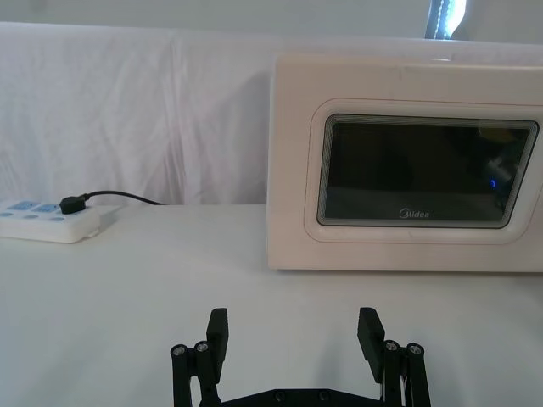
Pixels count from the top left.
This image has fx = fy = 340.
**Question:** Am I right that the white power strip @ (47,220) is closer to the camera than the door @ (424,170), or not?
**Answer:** nope

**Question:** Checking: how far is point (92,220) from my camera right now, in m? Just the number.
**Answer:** 0.499

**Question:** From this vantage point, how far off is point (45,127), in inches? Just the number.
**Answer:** 23.9

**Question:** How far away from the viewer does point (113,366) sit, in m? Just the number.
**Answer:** 0.280

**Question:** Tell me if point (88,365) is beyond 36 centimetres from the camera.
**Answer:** nope

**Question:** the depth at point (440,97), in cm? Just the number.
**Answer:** 32.8

